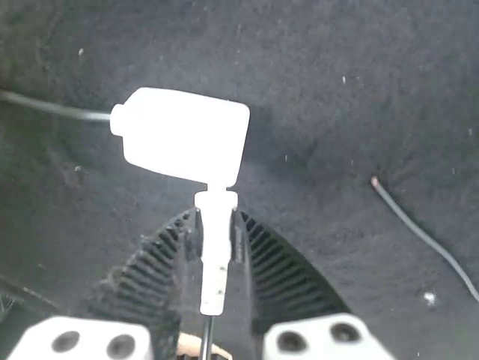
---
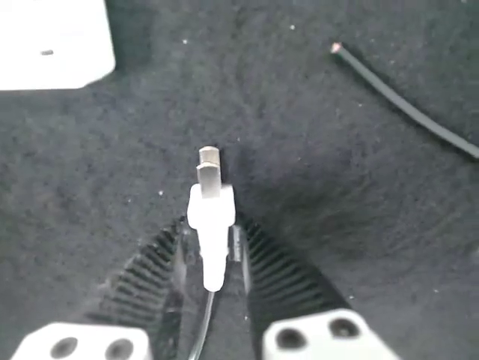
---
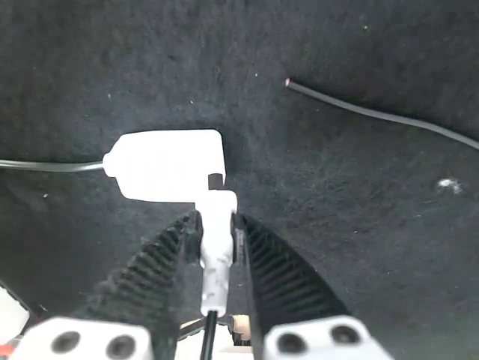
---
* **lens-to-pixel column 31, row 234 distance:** 20.8 centimeters
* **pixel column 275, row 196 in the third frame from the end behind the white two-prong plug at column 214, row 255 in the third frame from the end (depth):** 4.4 centimeters
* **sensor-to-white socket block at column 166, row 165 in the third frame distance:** 15.2 centimeters
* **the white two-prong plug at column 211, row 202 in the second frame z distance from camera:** 11.2 centimeters
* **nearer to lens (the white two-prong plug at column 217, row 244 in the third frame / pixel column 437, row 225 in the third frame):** the white two-prong plug at column 217, row 244 in the third frame
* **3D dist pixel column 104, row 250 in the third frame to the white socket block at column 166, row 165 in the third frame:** 9.5 centimeters
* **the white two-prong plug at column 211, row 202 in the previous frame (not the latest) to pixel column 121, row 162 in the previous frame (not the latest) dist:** 3.4 centimeters
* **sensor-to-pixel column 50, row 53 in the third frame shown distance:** 13.6 centimeters
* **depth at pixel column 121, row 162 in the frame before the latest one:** 11.7 centimeters
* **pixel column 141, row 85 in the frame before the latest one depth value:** 10.4 centimeters
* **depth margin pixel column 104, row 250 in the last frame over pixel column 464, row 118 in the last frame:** 6.8 centimeters
